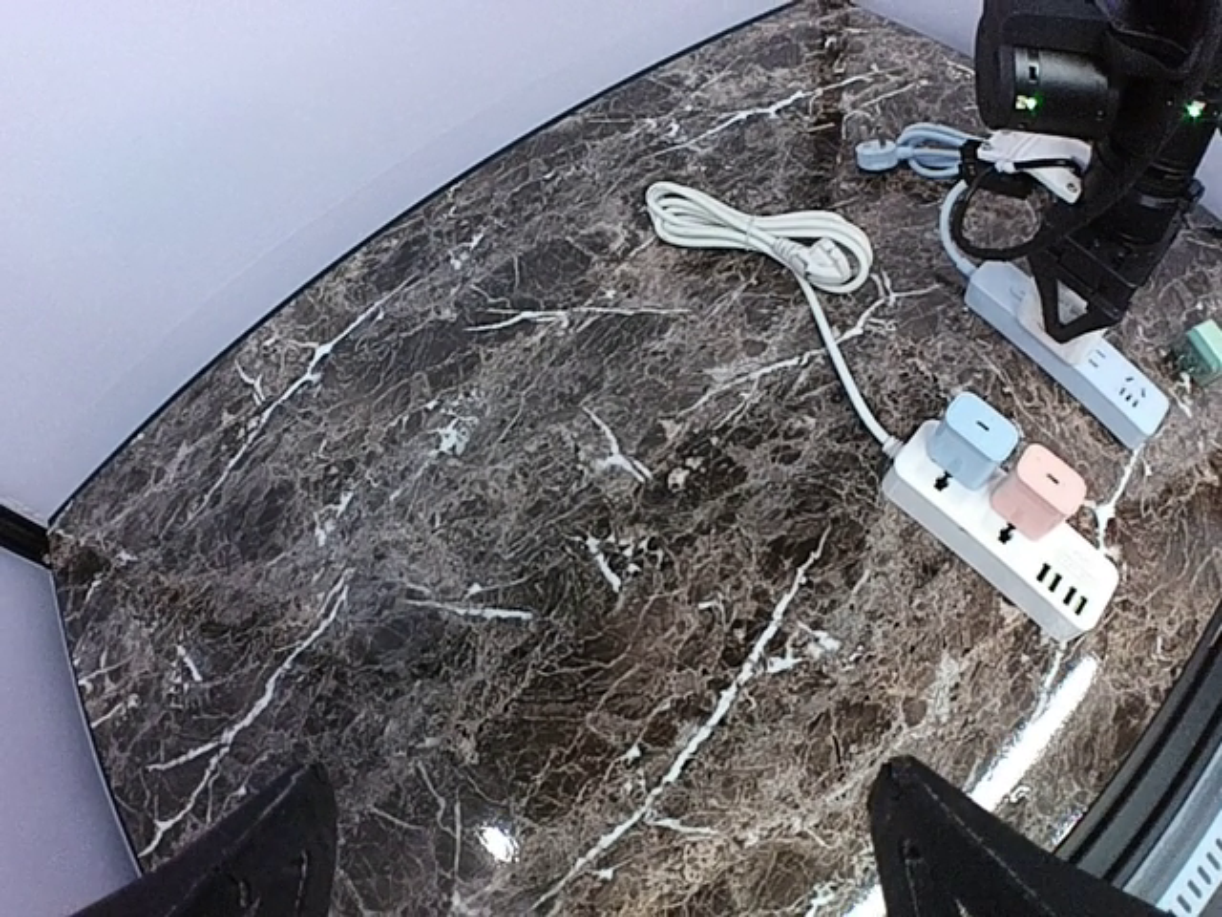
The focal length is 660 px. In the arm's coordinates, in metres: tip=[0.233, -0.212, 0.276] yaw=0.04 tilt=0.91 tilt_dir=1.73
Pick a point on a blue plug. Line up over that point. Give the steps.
Blue plug: pixel (974, 438)
Where the gripper would land: (682, 786)
Error right in the picture ≈ 0.170 m
Error up in the picture ≈ 0.156 m
Picture right, in the arm's axes = (cos(yaw), sin(yaw)) = (cos(0.04), sin(0.04)) = (0.999, 0.040)
Picture up, in the arm's axes = (-sin(yaw), cos(yaw)) = (-0.040, 0.999)
Move = error right × picture right + error up × picture up = 0.170 × (0.999, 0.040) + 0.156 × (-0.040, 0.999) = (0.164, 0.163) m
Target = tip + move = (0.233, -0.212) + (0.164, 0.163) = (0.397, -0.049) m
Distance to move = √(0.164² + 0.163²) = 0.231 m
Lined up before the move (within 0.02 m)? 0.231 ≥ 0.02, so no
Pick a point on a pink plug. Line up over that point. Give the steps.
Pink plug: pixel (1041, 491)
Where the gripper would land: (682, 786)
Error right in the picture ≈ 0.202 m
Error up in the picture ≈ 0.122 m
Picture right, in the arm's axes = (cos(yaw), sin(yaw)) = (cos(0.04), sin(0.04)) = (0.999, 0.040)
Picture up, in the arm's axes = (-sin(yaw), cos(yaw)) = (-0.040, 0.999)
Move = error right × picture right + error up × picture up = 0.202 × (0.999, 0.040) + 0.122 × (-0.040, 0.999) = (0.197, 0.130) m
Target = tip + move = (0.233, -0.212) + (0.197, 0.130) = (0.430, -0.082) m
Distance to move = √(0.197² + 0.130²) = 0.236 m
Lined up before the move (within 0.02 m)? 0.236 ≥ 0.02, so no
